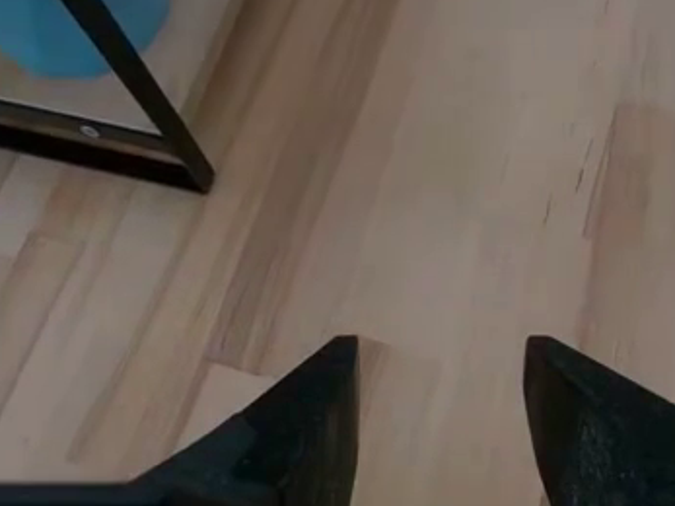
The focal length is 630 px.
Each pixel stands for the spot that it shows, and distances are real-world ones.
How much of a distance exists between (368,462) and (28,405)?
136 mm

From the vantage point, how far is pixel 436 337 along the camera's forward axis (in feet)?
0.818

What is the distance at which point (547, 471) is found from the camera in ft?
0.303

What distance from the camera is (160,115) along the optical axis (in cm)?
22.6

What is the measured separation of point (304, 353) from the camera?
9.95 inches

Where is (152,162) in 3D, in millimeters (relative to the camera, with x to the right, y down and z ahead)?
(-77, -38, 273)

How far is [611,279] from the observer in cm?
25.0

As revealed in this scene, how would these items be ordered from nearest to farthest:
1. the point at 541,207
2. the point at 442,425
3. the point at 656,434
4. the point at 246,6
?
1. the point at 656,434
2. the point at 442,425
3. the point at 541,207
4. the point at 246,6

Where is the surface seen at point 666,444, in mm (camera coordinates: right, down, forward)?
(36, 21, 65)

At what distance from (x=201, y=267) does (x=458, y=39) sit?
6.29 inches

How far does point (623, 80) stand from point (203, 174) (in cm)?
19.4

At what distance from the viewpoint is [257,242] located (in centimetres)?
27.1

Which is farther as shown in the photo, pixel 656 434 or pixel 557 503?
pixel 557 503

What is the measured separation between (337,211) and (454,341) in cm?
7.5

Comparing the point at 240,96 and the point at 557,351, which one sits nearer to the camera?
the point at 557,351

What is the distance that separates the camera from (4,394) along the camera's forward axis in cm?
26.0

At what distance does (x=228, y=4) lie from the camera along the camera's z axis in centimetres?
26.0

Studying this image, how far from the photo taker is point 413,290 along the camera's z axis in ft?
0.844

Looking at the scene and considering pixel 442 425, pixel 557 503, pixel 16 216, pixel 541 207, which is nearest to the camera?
pixel 557 503

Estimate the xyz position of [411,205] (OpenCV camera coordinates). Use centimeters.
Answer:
(3.2, -2.0, 27.1)

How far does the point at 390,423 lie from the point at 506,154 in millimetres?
127

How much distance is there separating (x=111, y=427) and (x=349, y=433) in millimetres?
186

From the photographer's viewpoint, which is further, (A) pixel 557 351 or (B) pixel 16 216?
(B) pixel 16 216
